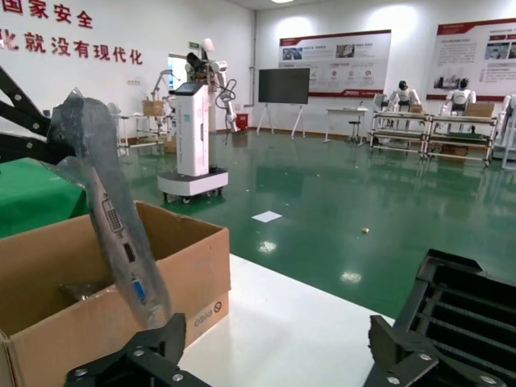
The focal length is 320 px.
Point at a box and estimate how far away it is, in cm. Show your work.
Pixel: (153, 108)
Endpoints: (143, 108), (163, 108)
Span in pixels = 163 - 143 = 20 px
Actual span ~ 36.2 cm
Distance = focal length * actual span / span in pixels = 320 * 36.2 / 20 = 579.2 cm
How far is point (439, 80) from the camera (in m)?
5.691
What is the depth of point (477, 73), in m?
5.369
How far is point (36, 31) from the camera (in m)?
4.981
